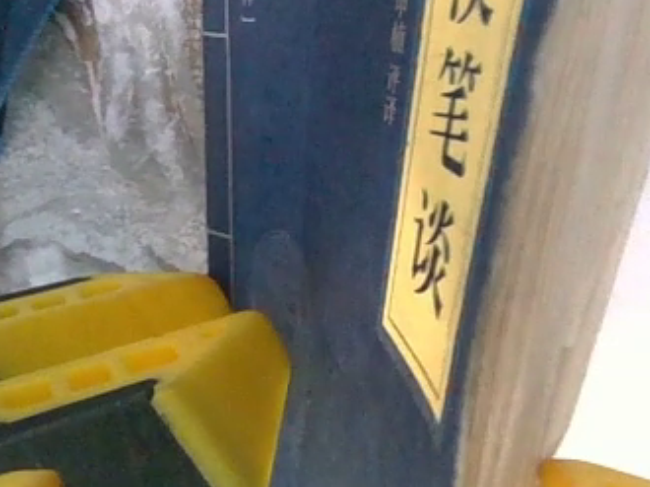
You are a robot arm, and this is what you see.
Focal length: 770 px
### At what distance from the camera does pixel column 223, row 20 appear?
The depth is 6.9 in.

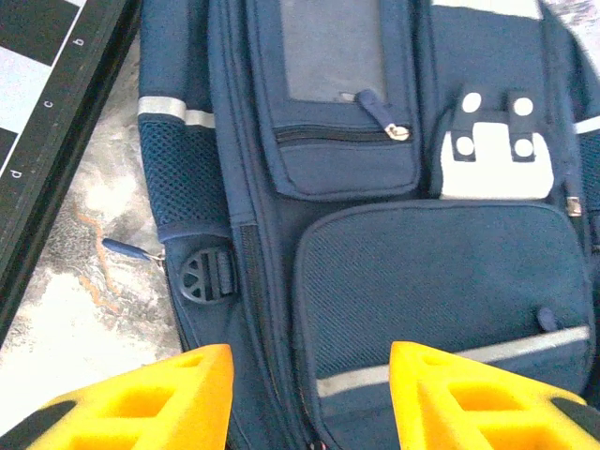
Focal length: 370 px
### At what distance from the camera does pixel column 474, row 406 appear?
The depth is 2.8 in.

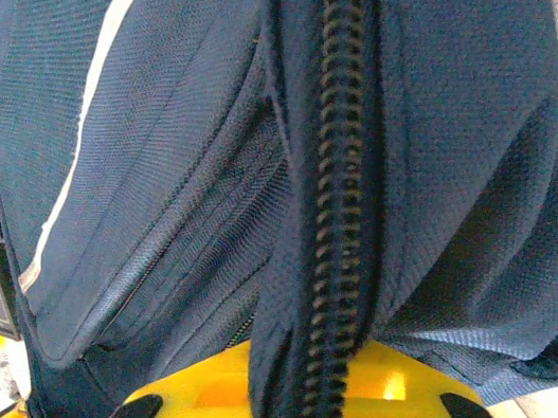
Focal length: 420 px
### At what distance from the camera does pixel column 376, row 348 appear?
The depth is 3.1 in.

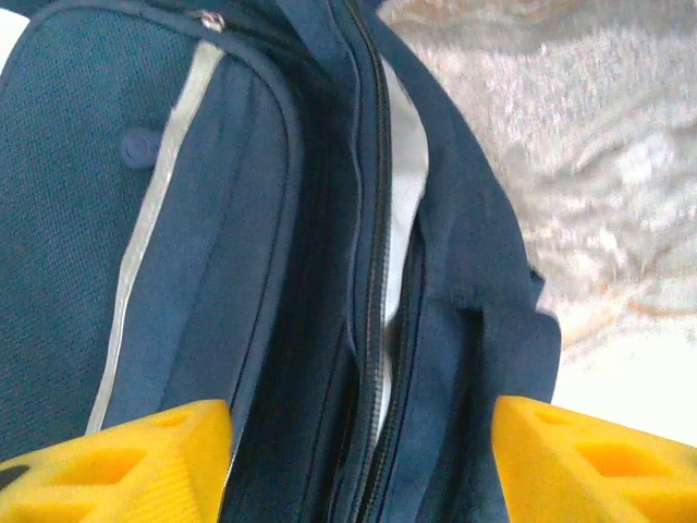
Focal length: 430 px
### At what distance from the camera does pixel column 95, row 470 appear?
The depth is 2.7 in.

